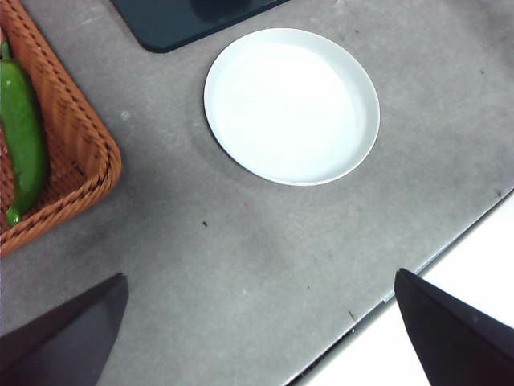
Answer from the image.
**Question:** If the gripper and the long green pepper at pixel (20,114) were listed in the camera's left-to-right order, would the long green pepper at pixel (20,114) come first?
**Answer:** yes

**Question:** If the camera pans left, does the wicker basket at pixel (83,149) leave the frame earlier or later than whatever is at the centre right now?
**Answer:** later

